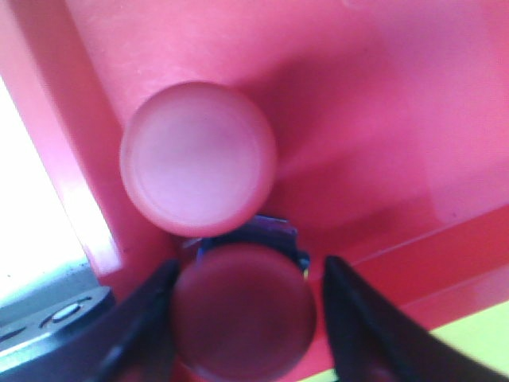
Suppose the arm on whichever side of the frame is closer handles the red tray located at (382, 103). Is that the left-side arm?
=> no
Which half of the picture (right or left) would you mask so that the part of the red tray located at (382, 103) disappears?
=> right
